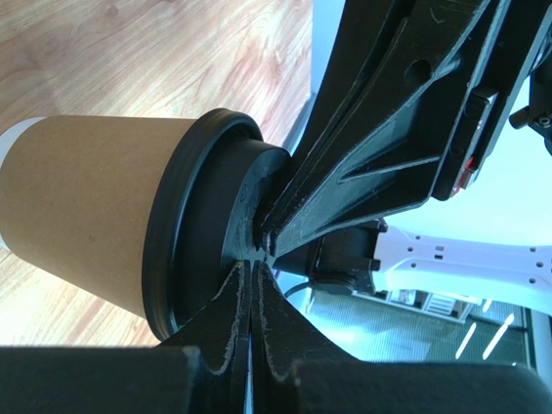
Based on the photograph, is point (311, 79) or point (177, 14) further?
point (311, 79)

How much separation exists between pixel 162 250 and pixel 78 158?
0.167ft

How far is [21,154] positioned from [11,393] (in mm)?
146

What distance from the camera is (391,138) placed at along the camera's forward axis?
16.9cm

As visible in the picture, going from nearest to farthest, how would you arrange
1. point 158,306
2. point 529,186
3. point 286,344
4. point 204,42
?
point 286,344 < point 158,306 < point 204,42 < point 529,186

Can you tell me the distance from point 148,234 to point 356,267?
0.38 m

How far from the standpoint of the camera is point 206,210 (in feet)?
0.42

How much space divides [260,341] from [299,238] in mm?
87

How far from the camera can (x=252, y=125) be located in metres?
0.16

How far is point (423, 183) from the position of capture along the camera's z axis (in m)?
0.19

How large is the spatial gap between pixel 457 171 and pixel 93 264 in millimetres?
146

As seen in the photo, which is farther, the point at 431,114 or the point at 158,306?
the point at 431,114

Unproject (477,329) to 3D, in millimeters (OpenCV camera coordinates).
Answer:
(1971, 1207, 4204)

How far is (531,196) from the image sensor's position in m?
0.70

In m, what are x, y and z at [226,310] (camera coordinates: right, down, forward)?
(-0.012, 0.024, 0.097)

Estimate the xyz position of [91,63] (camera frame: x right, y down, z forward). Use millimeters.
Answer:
(-90, -69, 201)

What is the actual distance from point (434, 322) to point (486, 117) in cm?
450.4

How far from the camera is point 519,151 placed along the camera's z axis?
64.8 cm

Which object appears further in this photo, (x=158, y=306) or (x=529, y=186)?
(x=529, y=186)

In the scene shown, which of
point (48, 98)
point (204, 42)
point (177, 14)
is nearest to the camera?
point (48, 98)

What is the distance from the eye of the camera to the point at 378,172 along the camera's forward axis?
16.6cm

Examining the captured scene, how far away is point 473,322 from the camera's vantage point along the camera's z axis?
4.22 meters

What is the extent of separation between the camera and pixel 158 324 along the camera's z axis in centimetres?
12.7
